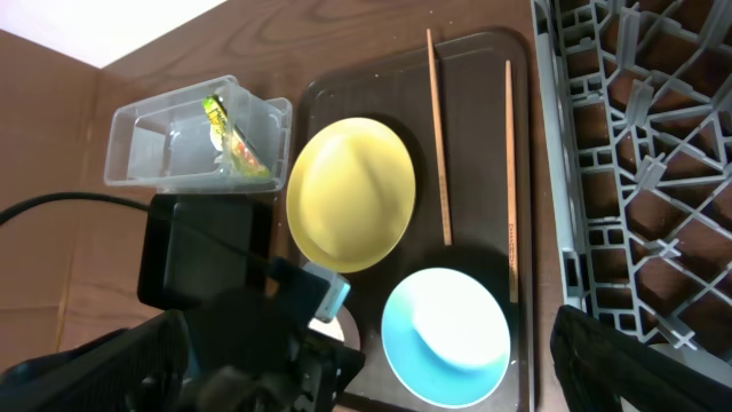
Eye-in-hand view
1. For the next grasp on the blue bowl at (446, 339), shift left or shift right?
Easy: right.
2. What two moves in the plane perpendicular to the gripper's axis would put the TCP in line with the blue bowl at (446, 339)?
The gripper should go 8.3 centimeters to the right and 20.5 centimeters down.
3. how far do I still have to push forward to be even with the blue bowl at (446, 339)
About 21.0 centimeters.
